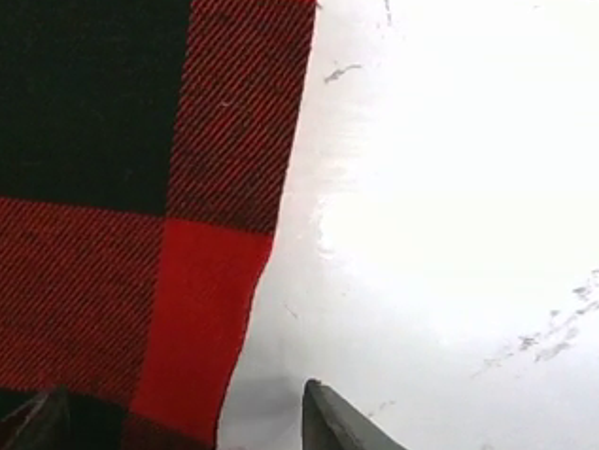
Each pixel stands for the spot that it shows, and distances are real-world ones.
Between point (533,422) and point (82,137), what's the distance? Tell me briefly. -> approx 4.4in
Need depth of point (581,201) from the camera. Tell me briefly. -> Close to 6.0in.
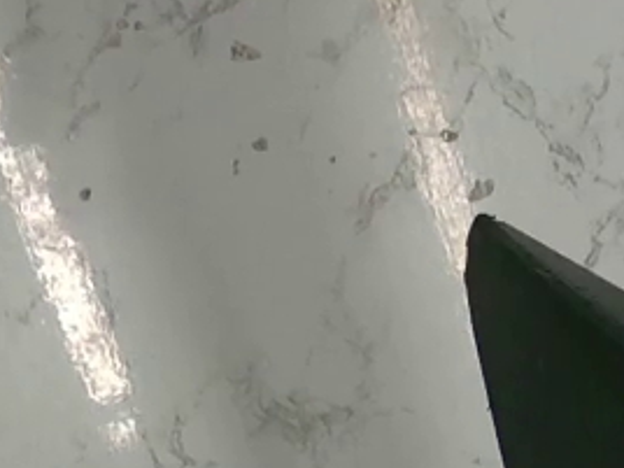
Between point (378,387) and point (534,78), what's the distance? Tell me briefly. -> approx 5.2in
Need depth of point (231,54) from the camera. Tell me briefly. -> Close to 12.4in.
